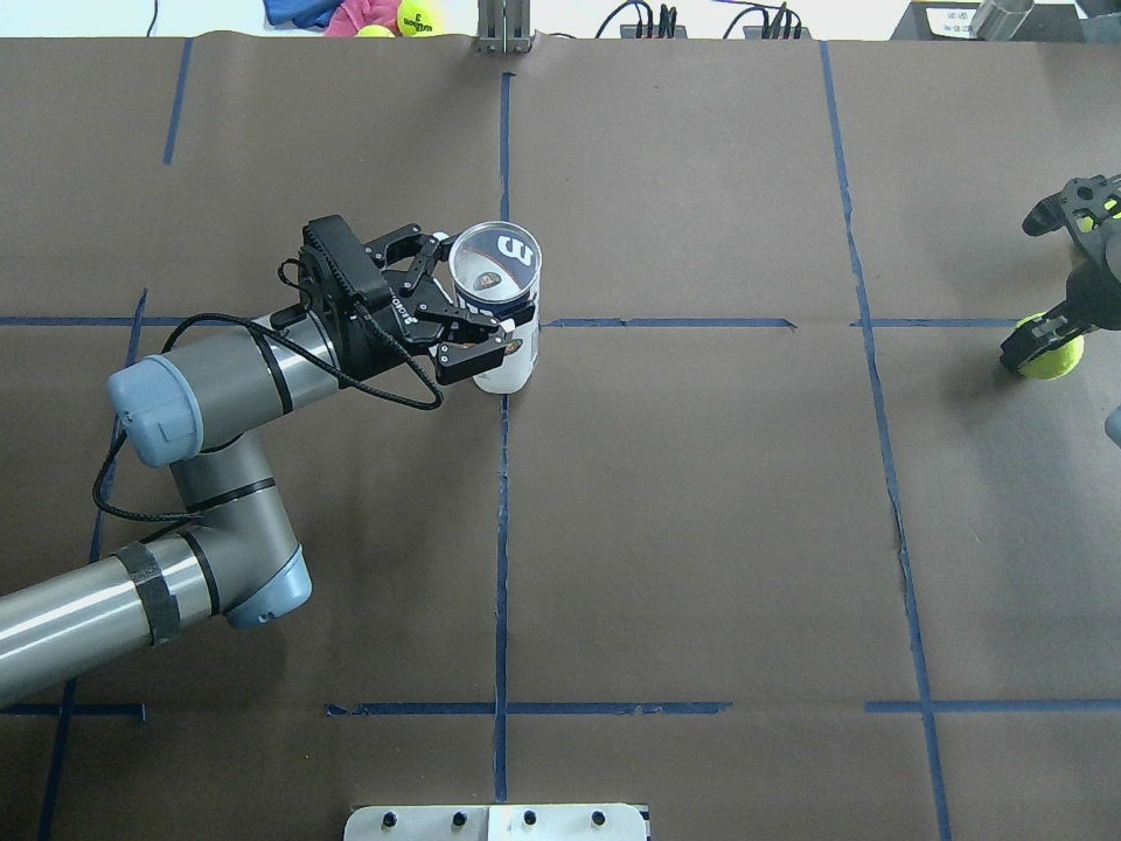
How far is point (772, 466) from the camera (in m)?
0.846
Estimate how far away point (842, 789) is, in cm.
73.4
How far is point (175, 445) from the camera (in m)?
0.574
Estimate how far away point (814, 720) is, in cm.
75.5
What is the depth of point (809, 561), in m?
0.807
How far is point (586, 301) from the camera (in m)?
0.903
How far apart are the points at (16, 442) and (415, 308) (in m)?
0.481
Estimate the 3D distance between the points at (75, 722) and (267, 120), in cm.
69.1
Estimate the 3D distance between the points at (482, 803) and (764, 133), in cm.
80.4
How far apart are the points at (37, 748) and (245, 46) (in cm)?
82.2
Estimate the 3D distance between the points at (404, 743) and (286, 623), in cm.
16.1
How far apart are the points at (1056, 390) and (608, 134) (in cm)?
57.0
